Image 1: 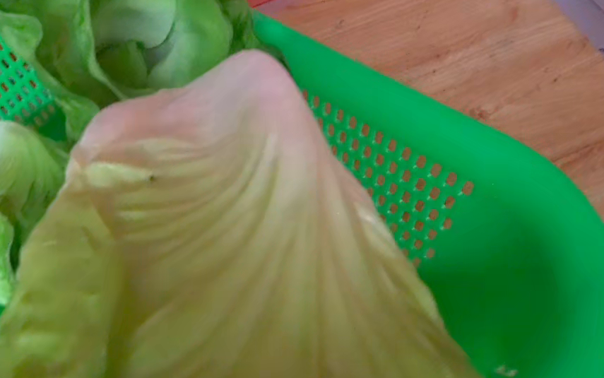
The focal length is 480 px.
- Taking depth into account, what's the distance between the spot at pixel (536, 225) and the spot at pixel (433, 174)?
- 1.8 inches
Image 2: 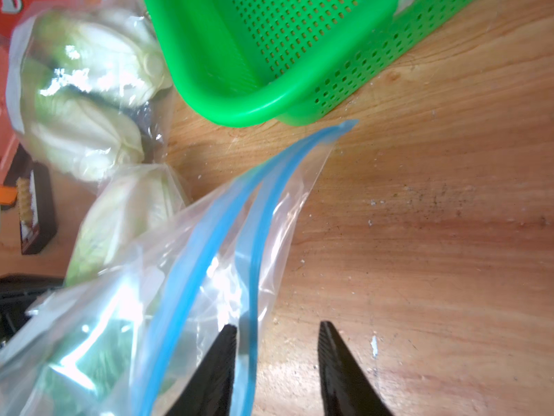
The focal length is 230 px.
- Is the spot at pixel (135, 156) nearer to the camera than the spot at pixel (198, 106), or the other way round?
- the spot at pixel (198, 106)
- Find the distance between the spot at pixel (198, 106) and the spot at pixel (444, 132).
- 6.6 inches
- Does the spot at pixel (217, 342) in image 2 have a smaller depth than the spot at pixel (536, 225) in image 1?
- yep
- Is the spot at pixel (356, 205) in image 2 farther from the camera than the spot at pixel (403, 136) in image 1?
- nope
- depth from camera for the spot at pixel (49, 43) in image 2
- 9.7 inches
